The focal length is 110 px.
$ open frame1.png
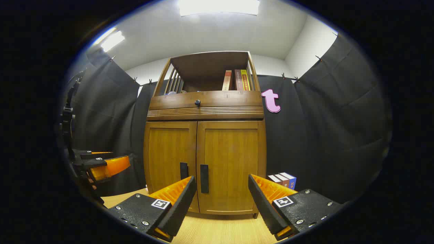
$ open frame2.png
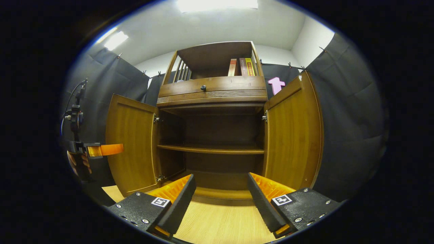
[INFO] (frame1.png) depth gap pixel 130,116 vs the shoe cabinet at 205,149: 55.4cm
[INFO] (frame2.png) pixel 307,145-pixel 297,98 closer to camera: Pixel 307,145
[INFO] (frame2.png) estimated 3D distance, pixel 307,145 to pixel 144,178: 66.0cm
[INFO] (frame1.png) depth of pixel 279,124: 91.9cm
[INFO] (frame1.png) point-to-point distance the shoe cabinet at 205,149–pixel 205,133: 7.7cm
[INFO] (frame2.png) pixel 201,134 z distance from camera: 87.4cm
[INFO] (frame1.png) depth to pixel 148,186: 40.0cm
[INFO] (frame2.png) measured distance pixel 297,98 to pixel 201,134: 76.2cm
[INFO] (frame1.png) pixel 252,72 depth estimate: 55.1cm
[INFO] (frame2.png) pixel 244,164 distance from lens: 77.6cm
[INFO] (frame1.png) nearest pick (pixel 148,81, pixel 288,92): Pixel 288,92
